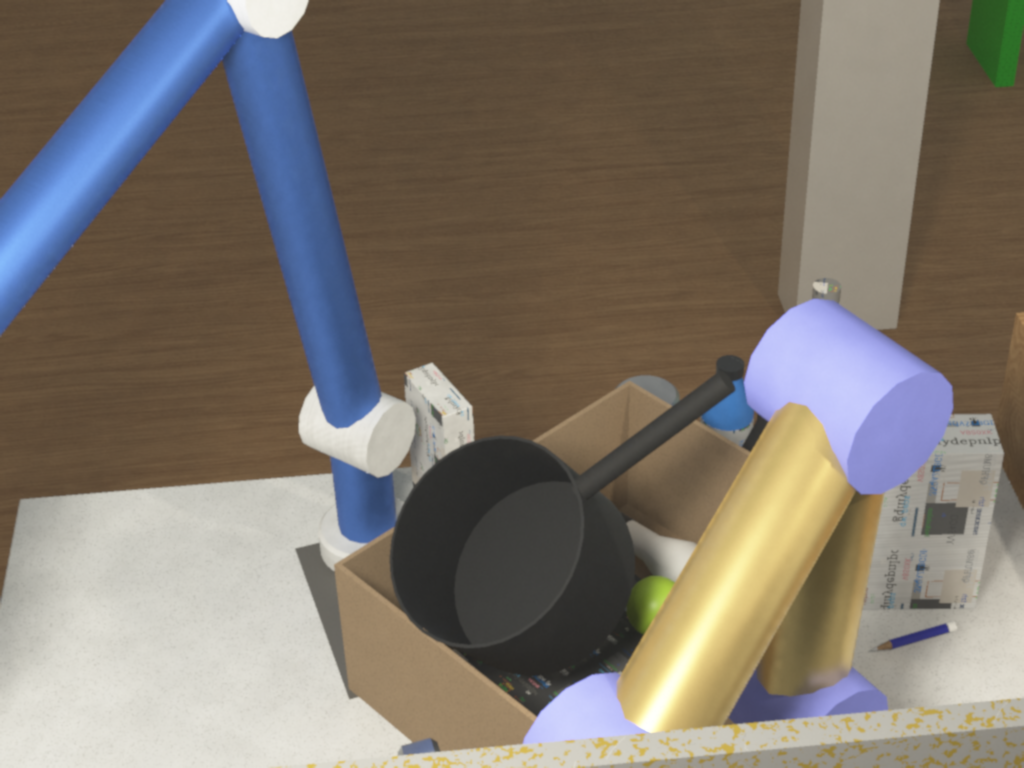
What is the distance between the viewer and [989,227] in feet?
12.351

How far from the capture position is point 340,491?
183.8 cm

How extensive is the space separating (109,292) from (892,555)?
2275 mm

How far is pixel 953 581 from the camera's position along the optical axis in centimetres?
179.5

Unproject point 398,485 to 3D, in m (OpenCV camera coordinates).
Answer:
(-0.129, 0.115, 1.998)

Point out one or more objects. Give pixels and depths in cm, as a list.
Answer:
- pencil [918, 636]: 177.7 cm

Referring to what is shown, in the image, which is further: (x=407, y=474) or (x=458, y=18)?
(x=458, y=18)

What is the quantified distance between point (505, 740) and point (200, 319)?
216.8cm

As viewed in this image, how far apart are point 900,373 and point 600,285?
237.0 cm

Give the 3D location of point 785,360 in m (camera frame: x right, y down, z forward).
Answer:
(0.205, -0.018, 1.317)

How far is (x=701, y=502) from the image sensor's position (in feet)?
6.078

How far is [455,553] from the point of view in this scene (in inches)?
67.50

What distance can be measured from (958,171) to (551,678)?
8.320 ft

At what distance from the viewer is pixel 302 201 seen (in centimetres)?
156.3

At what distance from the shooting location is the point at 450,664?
5.116 feet

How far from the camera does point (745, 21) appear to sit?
180.09 inches

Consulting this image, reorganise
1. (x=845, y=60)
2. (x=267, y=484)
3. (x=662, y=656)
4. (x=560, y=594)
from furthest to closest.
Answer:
(x=845, y=60) > (x=267, y=484) > (x=560, y=594) > (x=662, y=656)

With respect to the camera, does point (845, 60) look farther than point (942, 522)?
Yes
